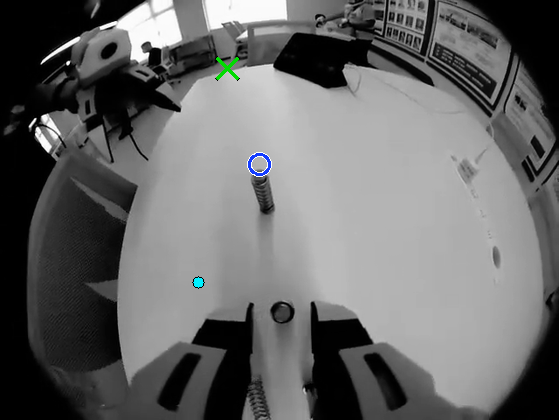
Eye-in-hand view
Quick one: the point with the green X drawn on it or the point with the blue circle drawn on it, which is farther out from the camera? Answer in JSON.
{"value": "point with the green X drawn on it"}

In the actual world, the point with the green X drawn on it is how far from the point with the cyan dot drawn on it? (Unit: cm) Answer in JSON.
{"value_cm": 373.6}

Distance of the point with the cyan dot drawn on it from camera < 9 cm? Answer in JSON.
{"value": false}

